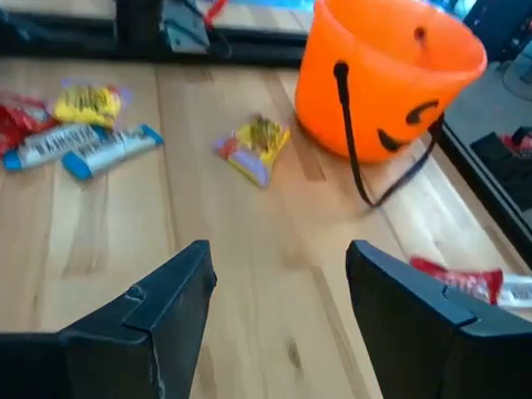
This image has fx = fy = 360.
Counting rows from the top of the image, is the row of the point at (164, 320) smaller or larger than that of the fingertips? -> larger
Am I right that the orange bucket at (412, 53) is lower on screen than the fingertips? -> no
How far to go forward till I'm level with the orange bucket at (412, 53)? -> 36.1 cm
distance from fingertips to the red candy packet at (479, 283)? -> 27.4 cm
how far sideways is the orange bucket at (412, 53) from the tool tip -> right: 17.9 cm
